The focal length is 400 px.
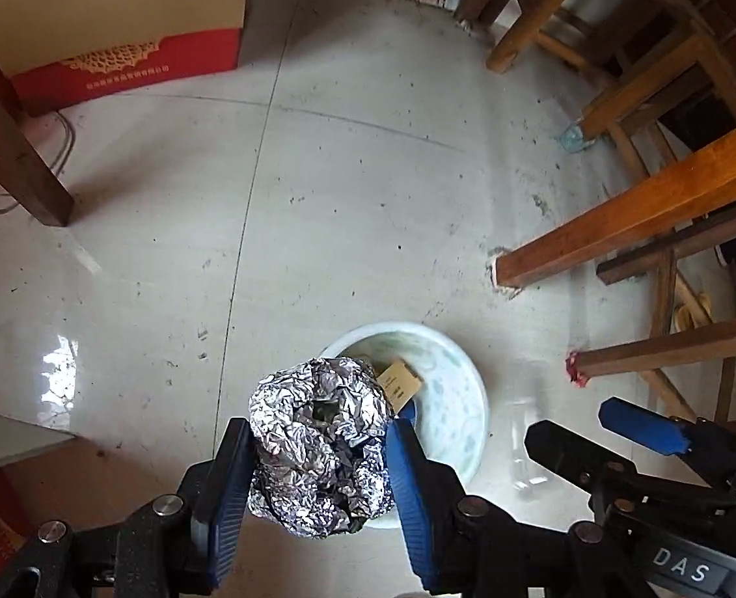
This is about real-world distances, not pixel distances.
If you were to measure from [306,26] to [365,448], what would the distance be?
0.782 meters

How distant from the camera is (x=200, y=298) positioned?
18.54 inches

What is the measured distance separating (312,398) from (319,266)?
420 mm

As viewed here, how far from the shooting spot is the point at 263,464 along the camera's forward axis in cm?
10.6

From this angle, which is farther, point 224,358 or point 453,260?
point 453,260

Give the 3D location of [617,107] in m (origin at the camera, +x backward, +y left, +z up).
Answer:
(-0.604, -0.497, 0.379)

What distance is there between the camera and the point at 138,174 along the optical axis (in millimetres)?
479

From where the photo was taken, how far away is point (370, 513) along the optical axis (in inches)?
4.46

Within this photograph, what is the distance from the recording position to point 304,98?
0.589m

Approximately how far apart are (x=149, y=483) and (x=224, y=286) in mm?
268

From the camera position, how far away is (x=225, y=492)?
7.6cm

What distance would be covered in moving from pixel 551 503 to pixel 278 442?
0.646m

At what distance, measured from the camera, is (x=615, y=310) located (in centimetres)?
70.7

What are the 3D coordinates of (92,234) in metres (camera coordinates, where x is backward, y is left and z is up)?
(-0.441, 0.365, 0.095)

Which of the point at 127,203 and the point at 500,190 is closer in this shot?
the point at 127,203

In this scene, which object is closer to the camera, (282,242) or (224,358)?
(224,358)

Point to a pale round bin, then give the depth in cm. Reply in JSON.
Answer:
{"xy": [477, 406], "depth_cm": 36.5}

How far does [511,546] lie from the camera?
6.1cm
